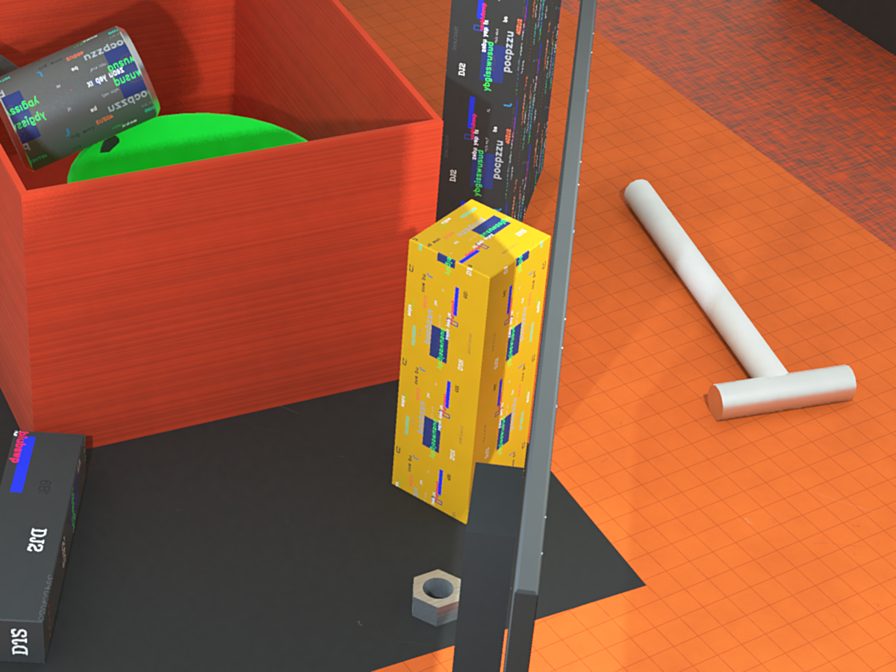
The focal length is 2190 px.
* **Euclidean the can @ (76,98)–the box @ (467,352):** 0.38m.
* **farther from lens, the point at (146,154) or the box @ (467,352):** The point at (146,154).
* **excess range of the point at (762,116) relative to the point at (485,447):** 2.40m.
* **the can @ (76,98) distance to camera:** 1.61m.
